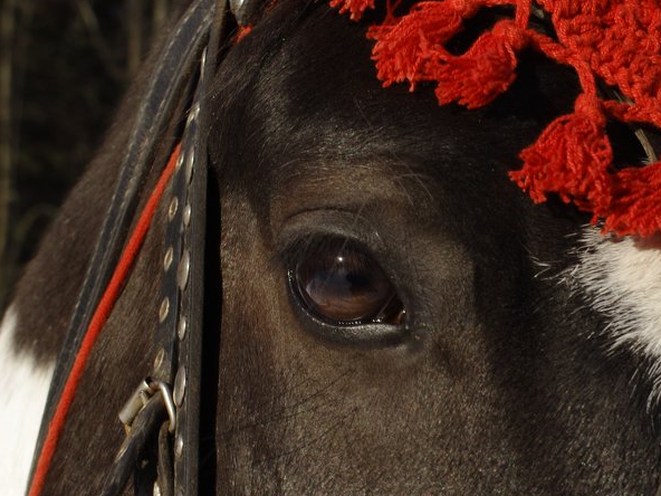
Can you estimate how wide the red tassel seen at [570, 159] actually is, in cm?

approx. 3.0 cm

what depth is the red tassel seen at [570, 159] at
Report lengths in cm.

approx. 64.4 cm

